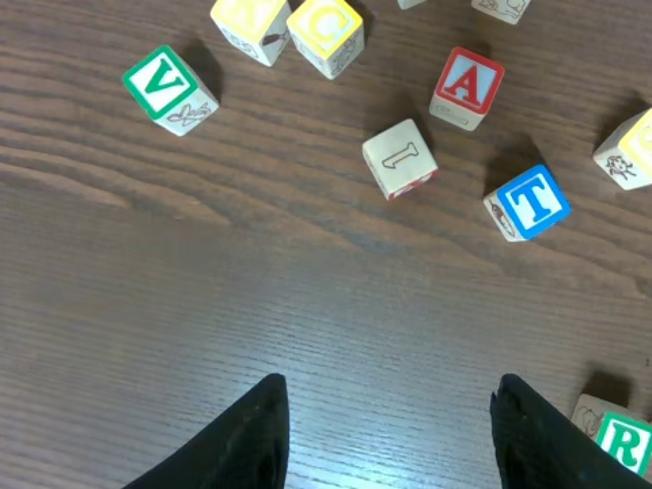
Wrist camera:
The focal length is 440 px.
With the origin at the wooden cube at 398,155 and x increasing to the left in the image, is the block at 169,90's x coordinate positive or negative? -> positive
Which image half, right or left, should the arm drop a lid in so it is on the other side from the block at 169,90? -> right
